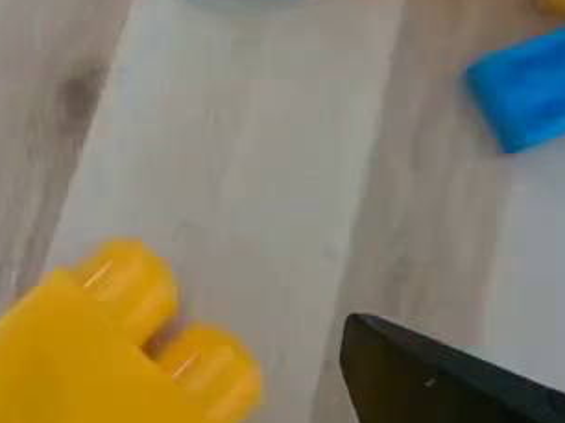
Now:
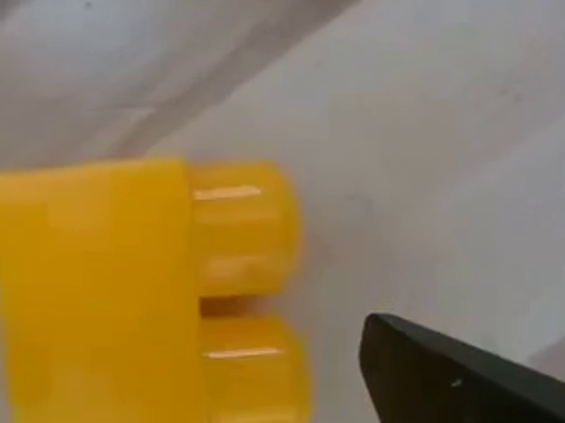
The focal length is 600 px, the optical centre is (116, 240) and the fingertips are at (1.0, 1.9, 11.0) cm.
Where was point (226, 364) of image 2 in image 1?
[188, 374]
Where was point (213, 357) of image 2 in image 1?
[177, 376]
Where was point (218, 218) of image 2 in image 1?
[111, 291]
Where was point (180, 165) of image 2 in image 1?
[63, 273]
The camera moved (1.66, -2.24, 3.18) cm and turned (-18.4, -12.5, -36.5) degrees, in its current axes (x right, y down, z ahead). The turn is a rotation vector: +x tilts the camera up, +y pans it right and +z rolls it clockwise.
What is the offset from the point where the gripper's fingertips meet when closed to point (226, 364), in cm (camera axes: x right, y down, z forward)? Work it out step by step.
Match in image 1: (188, 374)
Lens distortion: small
Corrected for the turn = (188, 374) rotated by (18.4, 12.5, 36.5) degrees = (278, 250)
Shift in y = 250 - 364 = -114 px
Pixels from centre = 250 - 240 = 10 px
Depth = (focal length * move down - pixels from centre * move ahead) / shift = (600 * (-2.24) - 10 * 3.18) / (-114) = (-1344 - 31.8) / (-114) = -1375.8 / (-114) = 12.1 cm
Right of the camera = (x - centre x) * depth / focal length = (226 - 116) * 12.1 / 600 = 2.2 cm
Down from the camera = (y - centre y) * depth / focal length = (364 - 240) * 12.1 / 600 = 2.5 cm
Offset = (right, down, depth) - fingertips = (2.2, 2.5, 12.1) - (1.0, 1.9, 11.0) = (1.2, 0.6, 1.1) cm
Is that point where the fingertips would close? maybe
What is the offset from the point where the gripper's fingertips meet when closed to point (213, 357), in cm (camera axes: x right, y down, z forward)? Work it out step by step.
Match in image 1: (177, 376)
Lens distortion: small
Corrected for the turn = (177, 376) rotated by (18.4, 12.5, 36.5) degrees = (267, 245)
Shift in y = 245 - 357 = -112 px
Pixels from centre = 245 - 240 = 5 px
Depth = (focal length * move down - pixels from centre * move ahead) / shift = (600 * (-2.24) - 5 * 3.18) / (-112) = (-1344 - 15.9) / (-112) = -1359.9 / (-112) = 12.1 cm
Right of the camera = (x - centre x) * depth / focal length = (213 - 116) * 12.1 / 600 = 2.0 cm
Down from the camera = (y - centre y) * depth / focal length = (357 - 240) * 12.1 / 600 = 2.4 cm
Offset = (right, down, depth) - fingertips = (2.0, 2.4, 12.1) - (1.0, 1.9, 11.0) = (1.0, 0.5, 1.1) cm
Is that point where the fingertips would close? maybe
